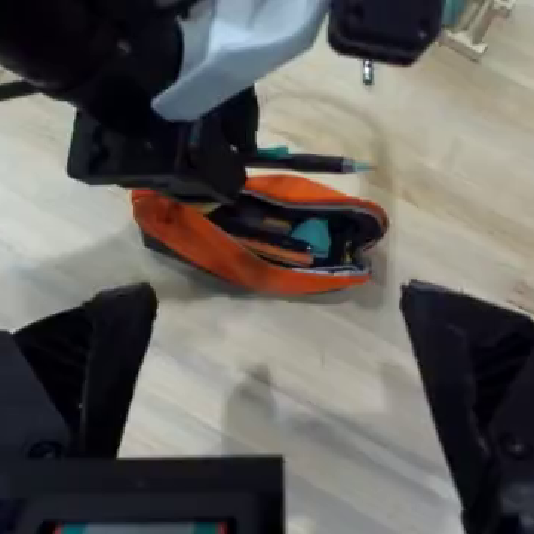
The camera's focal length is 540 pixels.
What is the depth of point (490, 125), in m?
0.571
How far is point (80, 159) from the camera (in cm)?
25.4
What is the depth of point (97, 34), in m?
0.196
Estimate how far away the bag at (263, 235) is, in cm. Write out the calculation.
True size: about 21.9 cm
Opposite edges: (143, 235), (383, 235)
Size in the image = 383 - 143 = 240 px
Depth = focal length * true size / size in the image = 540 * 21.9 / 240 = 49.3 cm
